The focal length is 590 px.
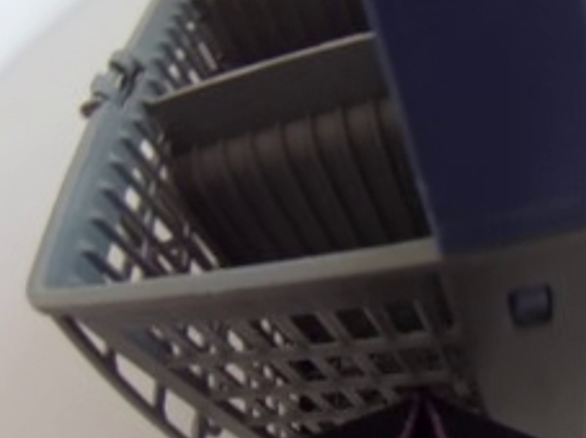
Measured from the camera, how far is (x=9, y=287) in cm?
30.9

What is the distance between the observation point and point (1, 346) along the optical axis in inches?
10.99

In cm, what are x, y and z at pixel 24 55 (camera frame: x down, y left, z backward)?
(-18.0, 30.5, -58.7)

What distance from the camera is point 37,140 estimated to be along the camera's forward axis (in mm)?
416

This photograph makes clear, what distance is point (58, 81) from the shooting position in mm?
481

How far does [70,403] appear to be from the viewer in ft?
0.767

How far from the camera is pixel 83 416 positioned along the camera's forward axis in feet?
0.744

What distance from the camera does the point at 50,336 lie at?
0.267 metres

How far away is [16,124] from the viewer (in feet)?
1.501

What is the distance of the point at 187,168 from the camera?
16.3 centimetres

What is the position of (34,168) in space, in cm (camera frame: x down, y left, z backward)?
(-3.7, 18.5, -38.7)
